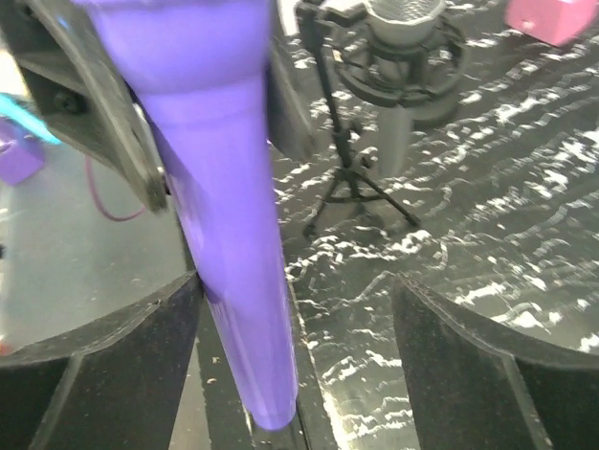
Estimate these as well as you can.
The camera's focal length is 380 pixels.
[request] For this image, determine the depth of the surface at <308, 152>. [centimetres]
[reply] It's about 11.6 centimetres away.
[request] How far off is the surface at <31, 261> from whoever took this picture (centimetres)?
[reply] I'd say 70.3 centimetres.
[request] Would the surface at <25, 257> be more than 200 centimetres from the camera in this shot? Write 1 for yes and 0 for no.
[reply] 0
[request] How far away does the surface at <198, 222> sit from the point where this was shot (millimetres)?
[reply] Looks like 121 millimetres.
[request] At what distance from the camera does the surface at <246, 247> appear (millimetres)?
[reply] 127 millimetres from the camera.
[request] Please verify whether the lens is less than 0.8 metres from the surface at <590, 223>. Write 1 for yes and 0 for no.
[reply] 1
